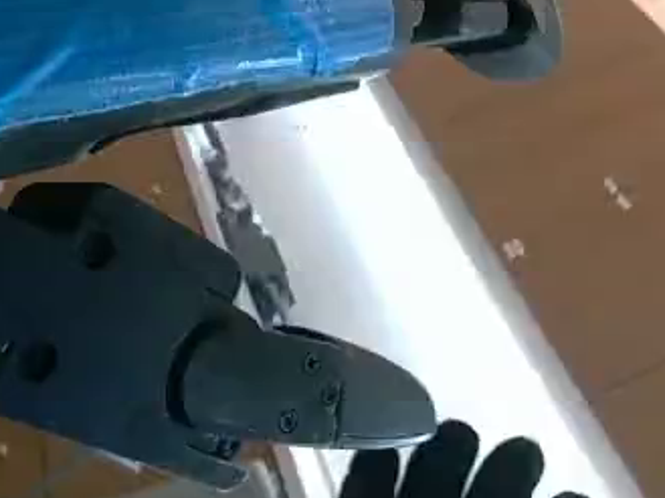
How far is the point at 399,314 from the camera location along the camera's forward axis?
2.311 m

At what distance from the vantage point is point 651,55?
93.70 inches

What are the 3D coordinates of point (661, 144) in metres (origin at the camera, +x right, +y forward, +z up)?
(0.940, 2.174, 0.296)

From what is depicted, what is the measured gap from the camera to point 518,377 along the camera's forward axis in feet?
6.837

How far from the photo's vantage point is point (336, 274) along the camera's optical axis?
8.072ft

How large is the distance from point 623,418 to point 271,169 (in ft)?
4.974

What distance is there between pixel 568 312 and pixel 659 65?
0.922 metres

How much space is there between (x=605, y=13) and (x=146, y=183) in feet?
5.256

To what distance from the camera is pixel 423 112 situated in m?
2.510

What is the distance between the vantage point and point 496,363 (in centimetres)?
213.1

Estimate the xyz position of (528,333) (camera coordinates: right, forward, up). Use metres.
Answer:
(0.511, 2.039, -0.218)

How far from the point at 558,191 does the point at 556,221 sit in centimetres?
10.5

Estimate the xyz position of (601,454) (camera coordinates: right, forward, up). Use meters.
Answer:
(0.623, 1.806, -0.476)

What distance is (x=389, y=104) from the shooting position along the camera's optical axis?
2693 millimetres

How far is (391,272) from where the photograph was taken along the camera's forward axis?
7.934ft

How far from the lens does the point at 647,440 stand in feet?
5.690
